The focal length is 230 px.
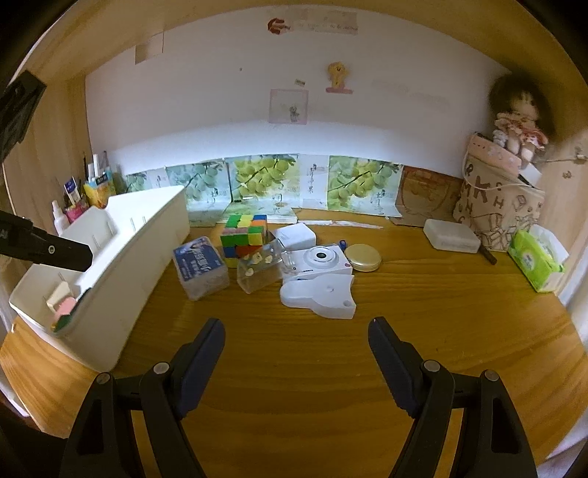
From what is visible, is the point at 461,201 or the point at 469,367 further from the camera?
the point at 461,201

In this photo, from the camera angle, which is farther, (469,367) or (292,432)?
(469,367)

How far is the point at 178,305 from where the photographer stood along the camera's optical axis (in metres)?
0.248

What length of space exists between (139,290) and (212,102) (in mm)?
367

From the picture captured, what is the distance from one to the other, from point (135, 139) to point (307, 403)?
60.2 cm

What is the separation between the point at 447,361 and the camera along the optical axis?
18.6cm

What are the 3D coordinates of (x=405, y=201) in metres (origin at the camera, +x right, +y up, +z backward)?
(0.241, 0.132, -0.457)

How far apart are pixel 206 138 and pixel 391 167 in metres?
0.384

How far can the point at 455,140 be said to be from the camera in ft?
1.150

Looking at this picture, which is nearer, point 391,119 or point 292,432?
point 292,432

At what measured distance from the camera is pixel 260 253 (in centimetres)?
26.6

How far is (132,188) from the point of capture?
0.455 metres

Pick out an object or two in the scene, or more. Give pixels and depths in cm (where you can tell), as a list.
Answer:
- wooden desk [459, 331]: 21.4 cm
- blue-labelled box [200, 266]: 25.4 cm
- clear box [259, 270]
- gold tin [363, 257]: 30.1 cm
- colour cube [244, 239]: 27.6 cm
- white holder [319, 294]: 24.3 cm

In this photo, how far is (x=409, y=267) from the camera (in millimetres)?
308

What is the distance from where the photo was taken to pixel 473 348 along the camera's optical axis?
0.192m

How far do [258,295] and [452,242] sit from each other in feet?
1.088

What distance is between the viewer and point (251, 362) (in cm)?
19.7

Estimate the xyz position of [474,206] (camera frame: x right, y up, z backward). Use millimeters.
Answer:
(366, 110, -357)
